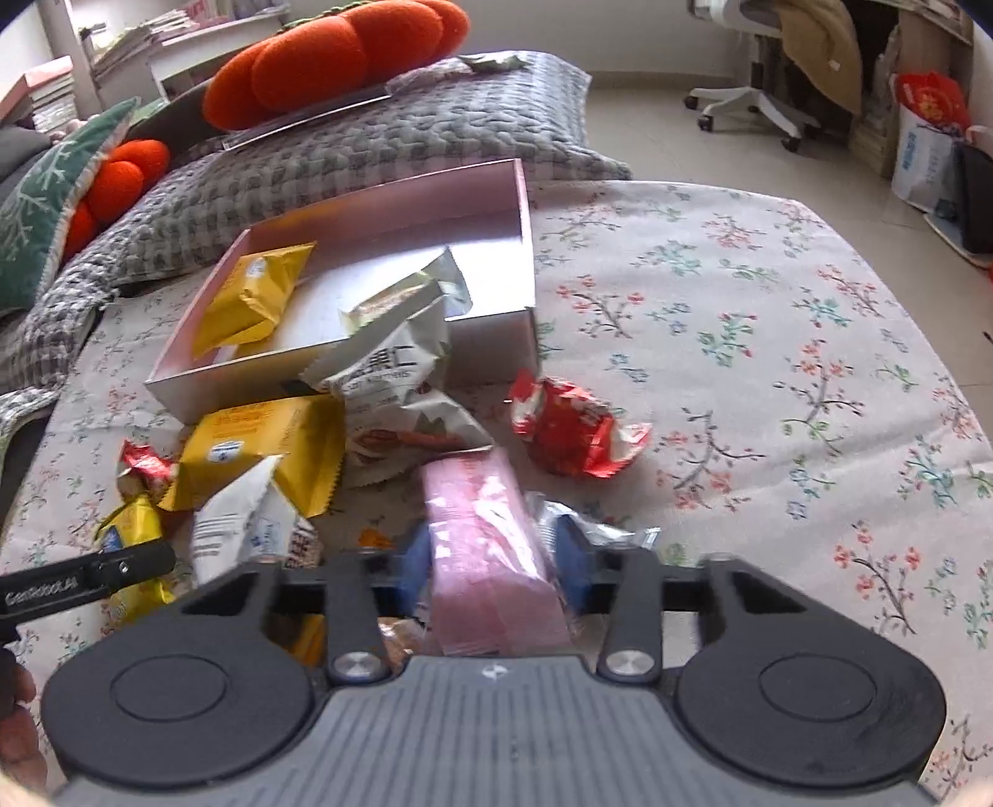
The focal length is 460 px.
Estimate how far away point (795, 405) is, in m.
0.201
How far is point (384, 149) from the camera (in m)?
0.360
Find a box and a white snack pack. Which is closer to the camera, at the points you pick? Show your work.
Box: pixel (380, 233), depth: about 36.1 cm
White snack pack: pixel (388, 371), depth: about 17.7 cm
Compare the depths: 17.7 < 36.1
Closer to the camera: white snack pack
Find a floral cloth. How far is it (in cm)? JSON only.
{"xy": [818, 446], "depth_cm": 18.5}
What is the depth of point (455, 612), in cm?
12.7
